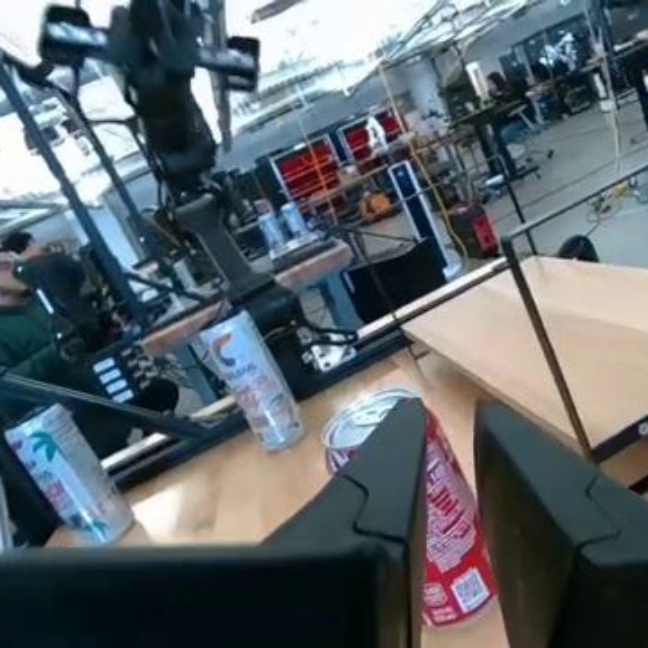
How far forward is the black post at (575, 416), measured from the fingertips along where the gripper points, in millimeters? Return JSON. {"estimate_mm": 195}
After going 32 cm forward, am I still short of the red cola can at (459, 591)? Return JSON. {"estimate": false}
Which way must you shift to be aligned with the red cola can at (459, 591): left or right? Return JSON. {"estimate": "right"}
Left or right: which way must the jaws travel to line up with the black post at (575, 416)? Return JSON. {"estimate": "right"}
